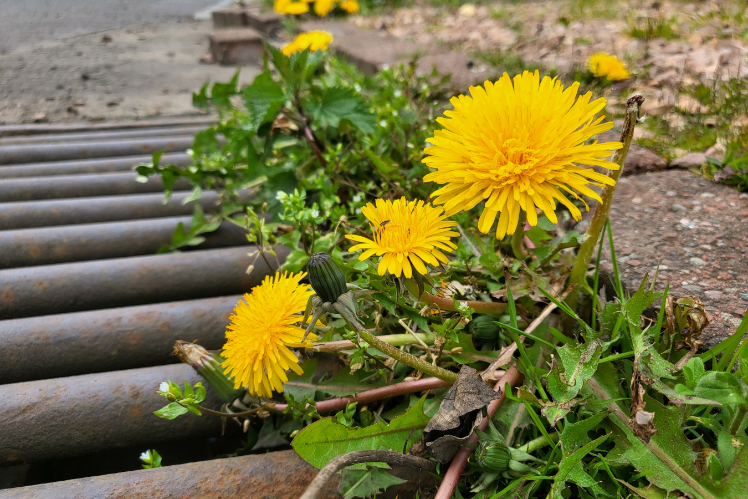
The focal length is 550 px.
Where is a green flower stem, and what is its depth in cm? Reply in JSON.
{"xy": [605, 204], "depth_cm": 13.8}
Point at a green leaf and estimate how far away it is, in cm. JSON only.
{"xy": [358, 439], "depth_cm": 13.5}
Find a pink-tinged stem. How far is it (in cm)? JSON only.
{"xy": [382, 393], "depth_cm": 14.5}
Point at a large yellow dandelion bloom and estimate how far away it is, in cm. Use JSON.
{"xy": [517, 150], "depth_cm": 12.0}
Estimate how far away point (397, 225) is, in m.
0.120
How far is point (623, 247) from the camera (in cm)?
16.8
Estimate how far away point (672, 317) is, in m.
0.135
